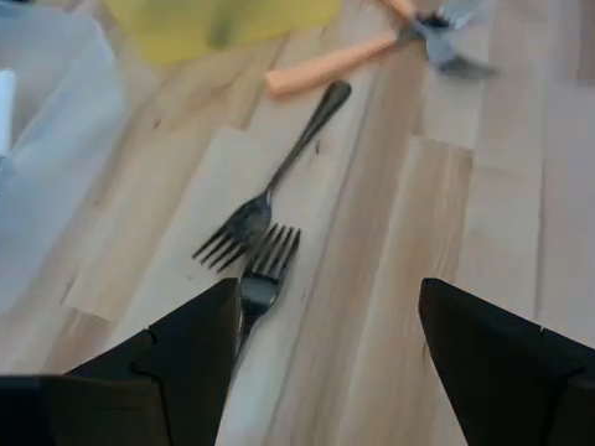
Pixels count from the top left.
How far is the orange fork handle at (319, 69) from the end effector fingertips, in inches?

9.2

